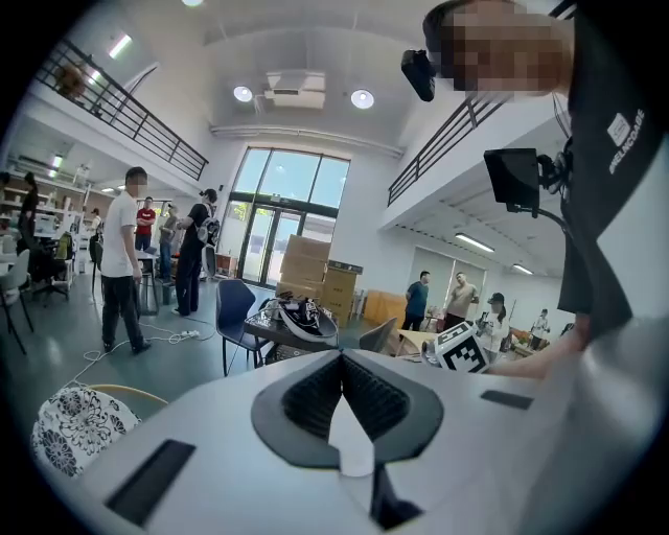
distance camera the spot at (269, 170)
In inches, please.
163.4 inches
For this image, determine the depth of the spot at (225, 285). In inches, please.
44.0 inches
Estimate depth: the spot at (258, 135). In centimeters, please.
376.5 centimeters
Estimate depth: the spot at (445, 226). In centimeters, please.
301.6 centimeters
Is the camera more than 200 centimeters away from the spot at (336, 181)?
yep
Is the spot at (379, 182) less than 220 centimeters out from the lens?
nope
